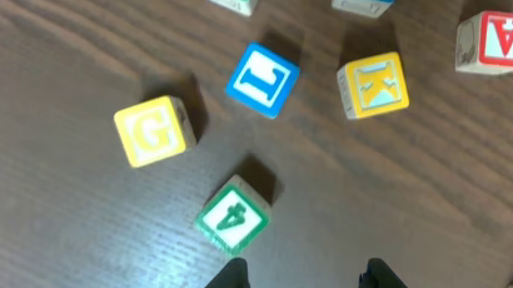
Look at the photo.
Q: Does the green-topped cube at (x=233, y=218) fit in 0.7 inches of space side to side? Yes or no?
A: no
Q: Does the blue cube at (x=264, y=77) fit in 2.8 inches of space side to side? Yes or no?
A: yes
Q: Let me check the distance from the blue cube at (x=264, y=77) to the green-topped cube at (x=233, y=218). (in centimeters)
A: I'd say 7.6 centimeters.
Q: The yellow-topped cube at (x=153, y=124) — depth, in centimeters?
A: 21.0 centimeters.
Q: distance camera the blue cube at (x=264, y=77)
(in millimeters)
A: I'd estimate 213 millimeters.
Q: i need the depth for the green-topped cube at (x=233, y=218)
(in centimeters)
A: I'd estimate 21.5 centimeters.
